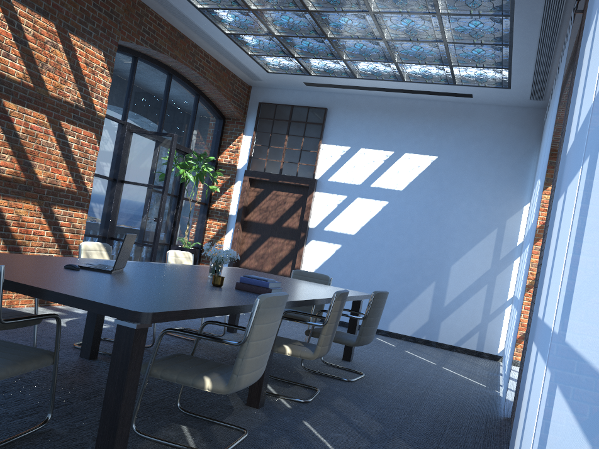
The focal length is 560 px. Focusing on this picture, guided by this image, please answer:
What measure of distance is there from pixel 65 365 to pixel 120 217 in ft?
13.4

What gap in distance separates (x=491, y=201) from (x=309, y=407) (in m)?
5.75

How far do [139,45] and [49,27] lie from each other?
5.18 feet

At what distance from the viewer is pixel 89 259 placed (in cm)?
453

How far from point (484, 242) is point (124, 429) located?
7349 millimetres

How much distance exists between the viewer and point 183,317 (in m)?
2.68

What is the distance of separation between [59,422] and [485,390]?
15.2 feet

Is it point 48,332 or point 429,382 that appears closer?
point 48,332

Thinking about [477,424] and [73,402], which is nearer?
[73,402]

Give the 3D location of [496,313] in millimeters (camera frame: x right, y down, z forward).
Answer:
(3086, 1393, 8633)

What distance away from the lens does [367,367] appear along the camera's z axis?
20.5 ft

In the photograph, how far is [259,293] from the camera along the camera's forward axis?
4130 millimetres

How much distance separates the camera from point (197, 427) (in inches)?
133

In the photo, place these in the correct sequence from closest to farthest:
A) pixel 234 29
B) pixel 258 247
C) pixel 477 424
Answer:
pixel 477 424
pixel 234 29
pixel 258 247

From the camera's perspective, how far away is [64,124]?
6.44 meters

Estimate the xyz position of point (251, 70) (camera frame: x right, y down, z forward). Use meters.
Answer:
(-0.81, -2.59, 9.53)

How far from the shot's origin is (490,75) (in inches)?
307

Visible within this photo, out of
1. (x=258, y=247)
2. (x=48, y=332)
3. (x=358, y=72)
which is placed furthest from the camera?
(x=258, y=247)

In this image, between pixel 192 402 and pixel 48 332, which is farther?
pixel 48 332

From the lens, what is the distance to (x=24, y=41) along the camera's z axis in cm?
580

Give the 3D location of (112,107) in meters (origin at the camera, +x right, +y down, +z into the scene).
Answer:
(-2.58, -1.62, 7.83)

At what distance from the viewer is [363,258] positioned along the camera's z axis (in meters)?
9.45

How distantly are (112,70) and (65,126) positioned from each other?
1.03 metres
